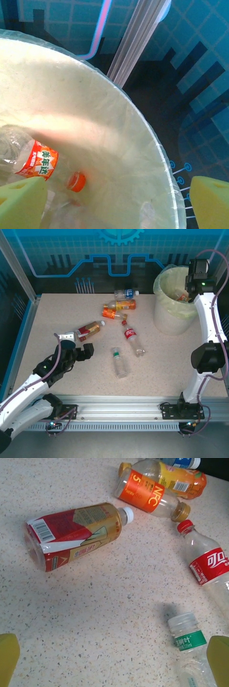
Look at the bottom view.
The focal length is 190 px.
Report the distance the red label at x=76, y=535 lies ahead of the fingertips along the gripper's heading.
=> 18.4 cm
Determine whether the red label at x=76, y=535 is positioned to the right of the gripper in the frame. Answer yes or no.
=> no
